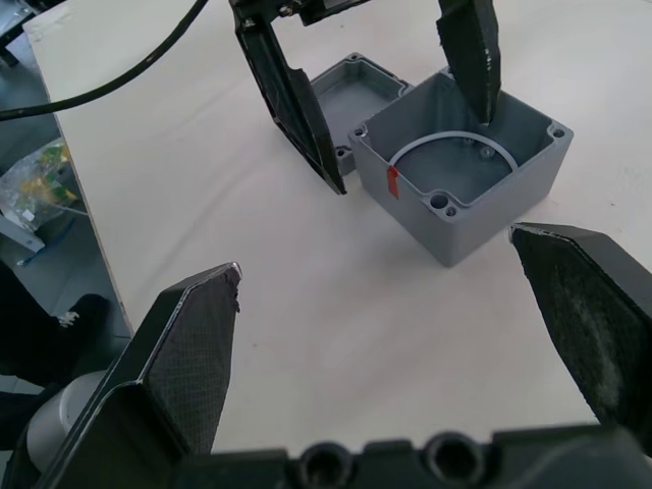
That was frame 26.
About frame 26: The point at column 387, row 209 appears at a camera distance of 8 inches.
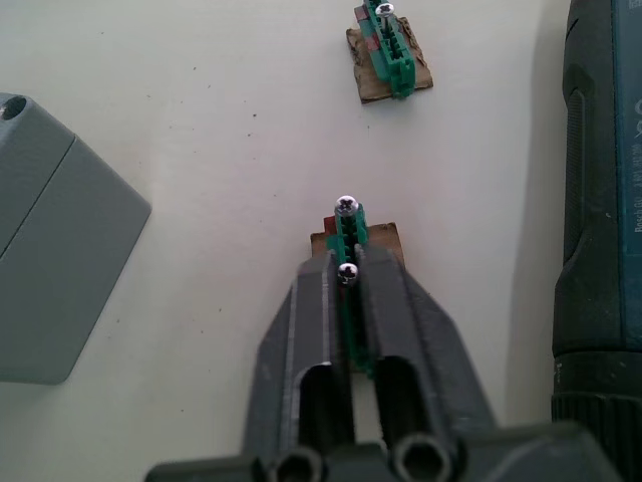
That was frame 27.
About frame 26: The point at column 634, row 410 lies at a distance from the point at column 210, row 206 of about 9 inches.
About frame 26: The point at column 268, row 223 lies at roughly 9 inches from the camera.
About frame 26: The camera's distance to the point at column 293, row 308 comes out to 8 inches.
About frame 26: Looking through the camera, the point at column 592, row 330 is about 3 inches away.
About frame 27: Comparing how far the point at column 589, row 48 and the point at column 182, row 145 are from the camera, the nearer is the point at column 589, row 48.
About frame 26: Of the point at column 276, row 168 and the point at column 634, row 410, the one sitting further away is the point at column 276, row 168.
